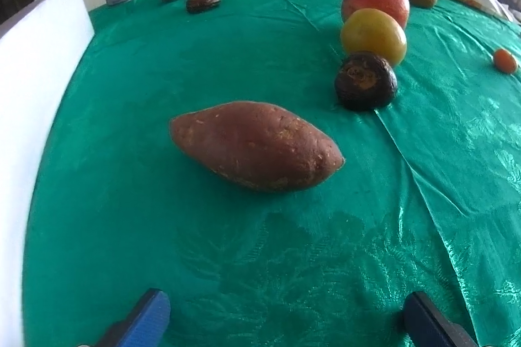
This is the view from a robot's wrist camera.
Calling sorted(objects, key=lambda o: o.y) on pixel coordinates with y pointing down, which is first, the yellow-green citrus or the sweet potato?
the yellow-green citrus

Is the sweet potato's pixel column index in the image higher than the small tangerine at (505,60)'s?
no

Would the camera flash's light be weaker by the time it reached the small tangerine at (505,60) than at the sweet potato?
yes

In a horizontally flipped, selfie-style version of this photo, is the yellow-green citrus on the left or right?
left

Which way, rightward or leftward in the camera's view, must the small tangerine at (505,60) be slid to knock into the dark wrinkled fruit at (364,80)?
leftward

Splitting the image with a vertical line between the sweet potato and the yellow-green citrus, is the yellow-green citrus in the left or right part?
right

